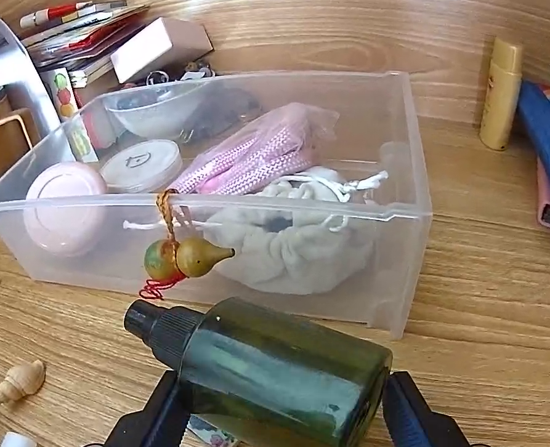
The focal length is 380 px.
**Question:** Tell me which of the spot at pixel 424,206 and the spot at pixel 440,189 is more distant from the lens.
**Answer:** the spot at pixel 440,189

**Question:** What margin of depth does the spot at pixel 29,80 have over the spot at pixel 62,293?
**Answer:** 3 in

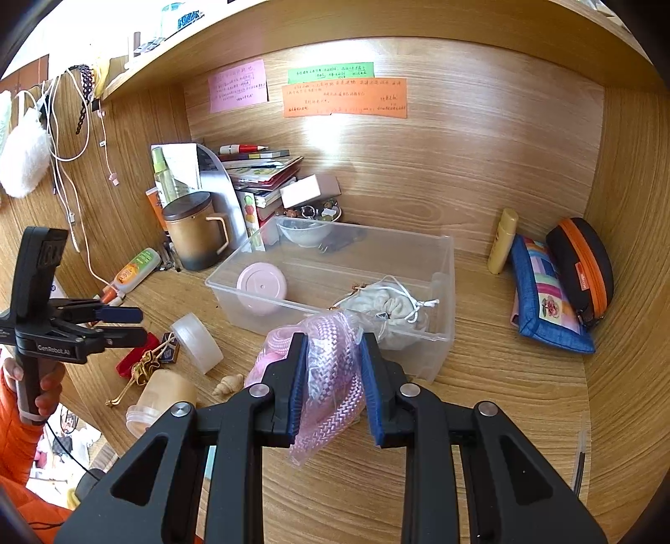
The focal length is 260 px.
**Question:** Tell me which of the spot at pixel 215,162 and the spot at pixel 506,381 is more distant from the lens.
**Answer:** the spot at pixel 215,162

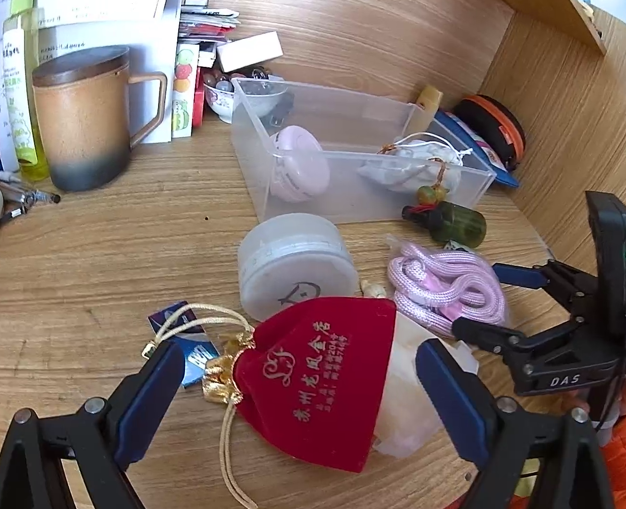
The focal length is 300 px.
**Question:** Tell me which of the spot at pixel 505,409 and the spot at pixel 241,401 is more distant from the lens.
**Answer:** the spot at pixel 241,401

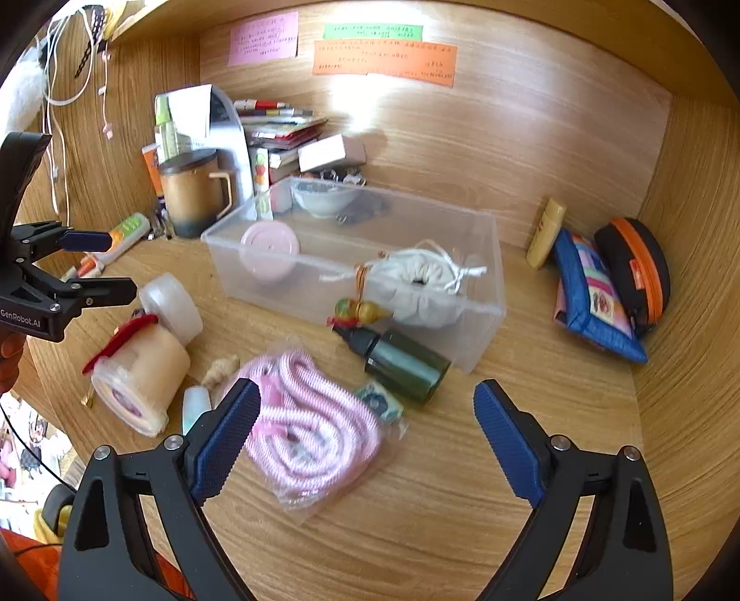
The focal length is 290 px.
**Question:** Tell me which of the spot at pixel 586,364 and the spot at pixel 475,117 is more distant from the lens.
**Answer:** the spot at pixel 475,117

